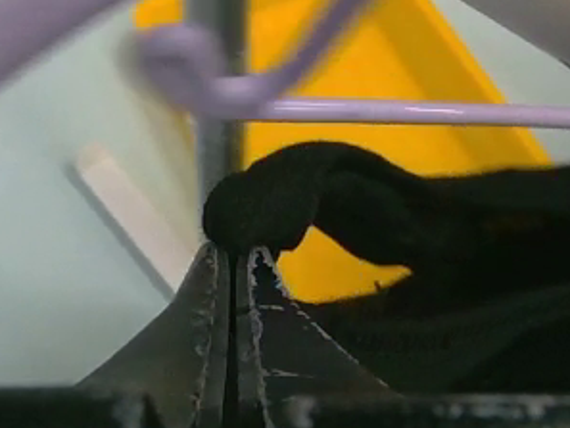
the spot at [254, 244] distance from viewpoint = 14.3 cm
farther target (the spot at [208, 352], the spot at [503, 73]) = the spot at [503, 73]
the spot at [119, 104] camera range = 65.9 cm
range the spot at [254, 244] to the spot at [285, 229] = 1.3 cm
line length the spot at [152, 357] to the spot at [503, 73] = 68.9 cm
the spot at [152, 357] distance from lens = 9.0 cm
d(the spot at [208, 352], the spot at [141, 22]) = 58.7 cm
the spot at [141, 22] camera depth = 63.8 cm
